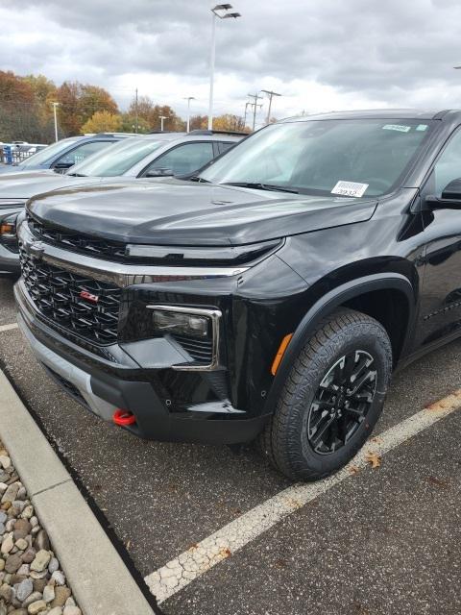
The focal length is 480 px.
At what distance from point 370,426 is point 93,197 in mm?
1827

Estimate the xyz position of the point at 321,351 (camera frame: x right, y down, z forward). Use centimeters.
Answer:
(39, 19, 204)

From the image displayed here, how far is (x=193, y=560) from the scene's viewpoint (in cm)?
195

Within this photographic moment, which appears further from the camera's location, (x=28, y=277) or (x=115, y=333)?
(x=28, y=277)

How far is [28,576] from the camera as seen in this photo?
1856mm

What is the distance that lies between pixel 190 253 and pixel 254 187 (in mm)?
1217

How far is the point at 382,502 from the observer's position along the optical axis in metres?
2.29

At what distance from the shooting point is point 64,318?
2.14m

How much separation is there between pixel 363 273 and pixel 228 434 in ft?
3.03

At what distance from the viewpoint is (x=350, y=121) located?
307cm

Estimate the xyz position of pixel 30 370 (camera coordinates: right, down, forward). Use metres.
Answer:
(-1.44, 0.45, 3.42)

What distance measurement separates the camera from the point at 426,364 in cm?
378

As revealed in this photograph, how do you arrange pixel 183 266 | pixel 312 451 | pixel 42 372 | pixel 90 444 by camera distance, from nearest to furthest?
pixel 183 266 < pixel 312 451 < pixel 90 444 < pixel 42 372

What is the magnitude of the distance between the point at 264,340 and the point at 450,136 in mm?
1778

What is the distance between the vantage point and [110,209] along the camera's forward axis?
2.08 metres

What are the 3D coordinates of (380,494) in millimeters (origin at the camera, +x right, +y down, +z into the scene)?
(738, 917, 2338)

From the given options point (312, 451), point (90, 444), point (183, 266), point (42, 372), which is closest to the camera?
point (183, 266)

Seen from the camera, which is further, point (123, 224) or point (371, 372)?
point (371, 372)

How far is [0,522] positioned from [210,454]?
3.43 feet

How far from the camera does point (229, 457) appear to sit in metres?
2.57

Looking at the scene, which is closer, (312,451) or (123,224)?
(123,224)

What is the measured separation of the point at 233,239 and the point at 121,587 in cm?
136

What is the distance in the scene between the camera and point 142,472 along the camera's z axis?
8.04 feet
